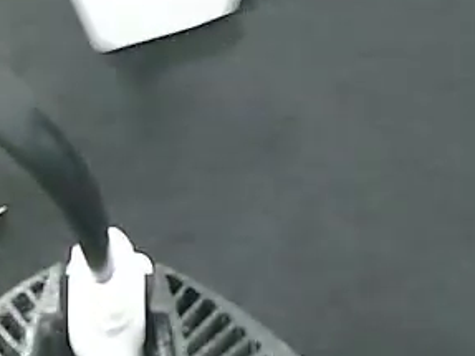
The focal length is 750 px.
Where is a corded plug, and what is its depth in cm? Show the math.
Pixel: (103, 343)
Edge pixels: (67, 317), (146, 317)
Size in the image = 146 - 67 = 79 px
Real size: about 1.3 cm
Depth = focal length * real size / size in the image = 750 * 1.3 / 79 = 12.3 cm
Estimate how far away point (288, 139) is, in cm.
24.5
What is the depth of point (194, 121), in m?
0.245
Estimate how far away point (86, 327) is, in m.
0.122
